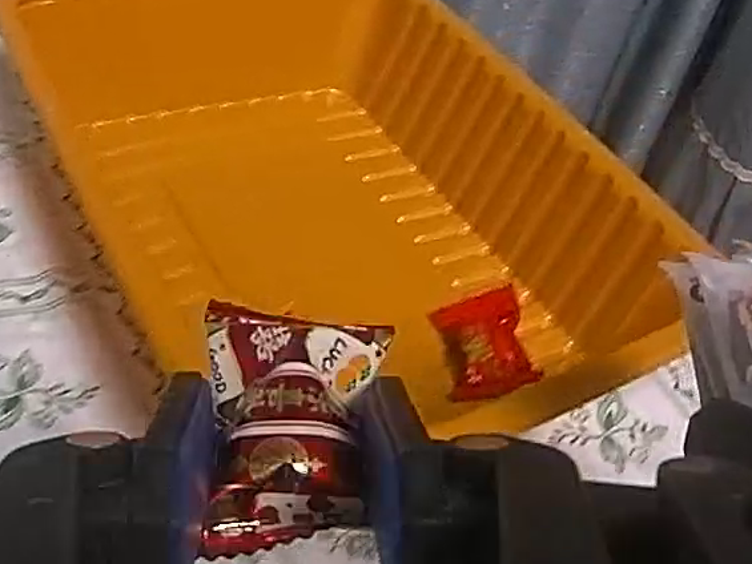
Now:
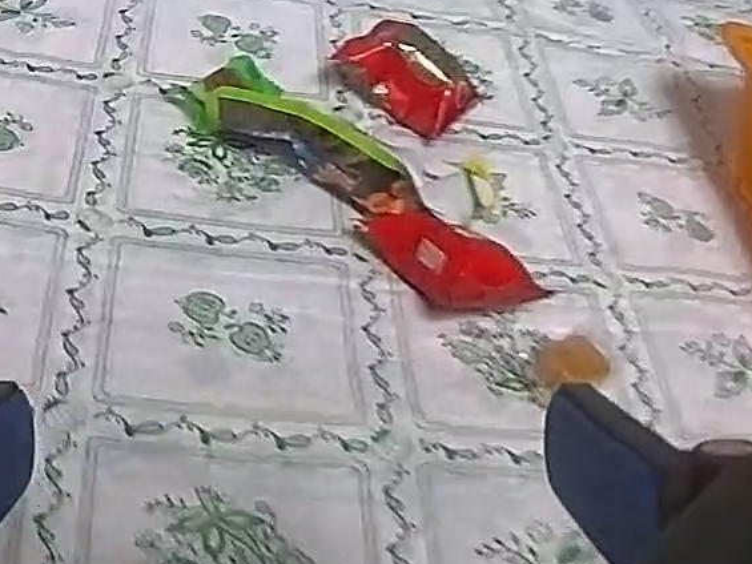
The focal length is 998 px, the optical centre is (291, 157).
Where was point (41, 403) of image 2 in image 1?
out of view
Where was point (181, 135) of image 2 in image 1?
out of view
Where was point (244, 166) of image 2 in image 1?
out of view
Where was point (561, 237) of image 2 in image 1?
out of view
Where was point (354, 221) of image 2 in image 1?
out of view
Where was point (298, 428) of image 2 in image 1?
out of view
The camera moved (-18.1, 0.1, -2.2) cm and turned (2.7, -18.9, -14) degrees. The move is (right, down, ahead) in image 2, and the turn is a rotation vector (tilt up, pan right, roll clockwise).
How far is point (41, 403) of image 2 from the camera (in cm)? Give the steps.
In image 1: out of view, so can't triangulate
Depth ≈ 29.0 cm
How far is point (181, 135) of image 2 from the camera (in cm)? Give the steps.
In image 1: out of view, so can't triangulate
Depth ≈ 40.4 cm
